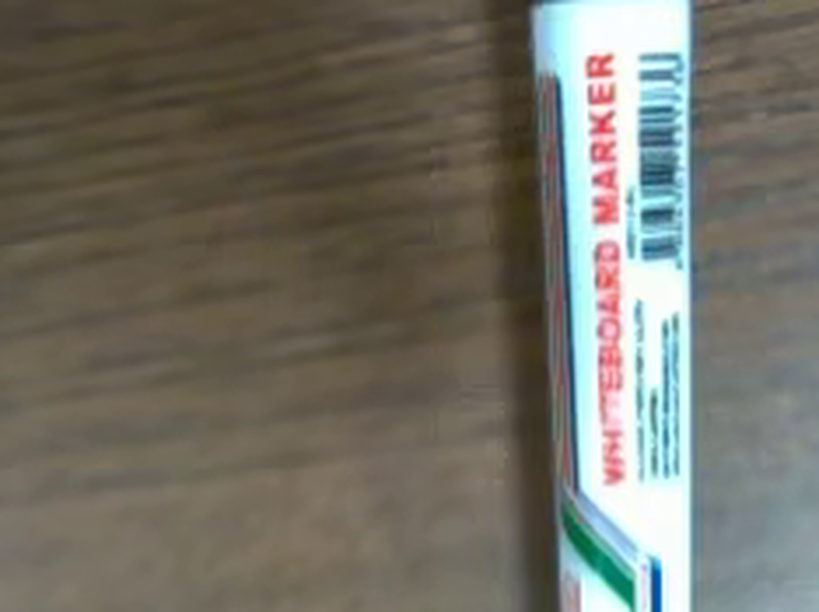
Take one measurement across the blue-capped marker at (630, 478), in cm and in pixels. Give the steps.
Real size ≈ 1.4 cm
Endpoints: (558, 479), (688, 478)
Size in the image = √((688 - 558)² + (479 - 478)²) = 130 px
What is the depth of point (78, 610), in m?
0.149
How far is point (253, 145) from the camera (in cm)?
13.1
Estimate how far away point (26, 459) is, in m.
0.144
